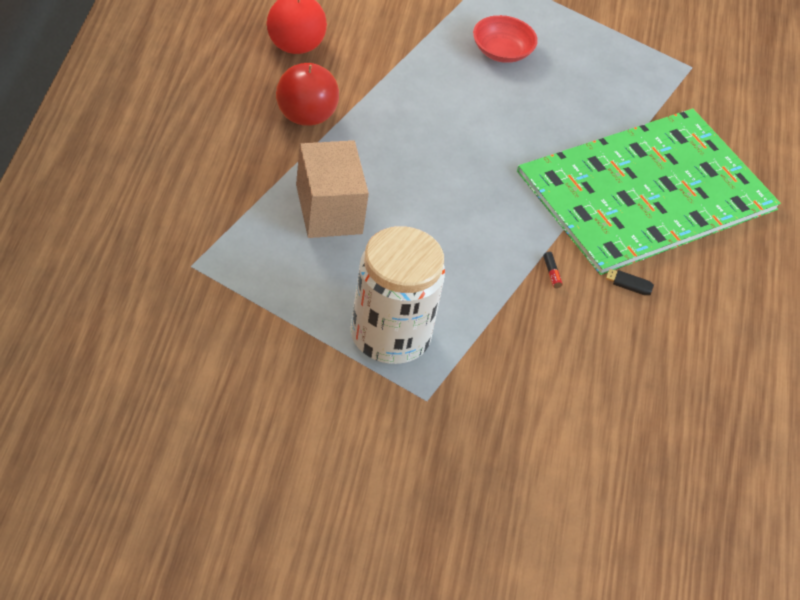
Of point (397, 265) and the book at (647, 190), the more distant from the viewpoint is the book at (647, 190).
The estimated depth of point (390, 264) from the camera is 1.45 metres.
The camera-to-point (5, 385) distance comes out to 1.46 metres.
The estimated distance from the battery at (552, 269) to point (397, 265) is 0.24 metres.
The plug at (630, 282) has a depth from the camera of 1.62 metres.
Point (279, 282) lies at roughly 1.58 metres from the camera.
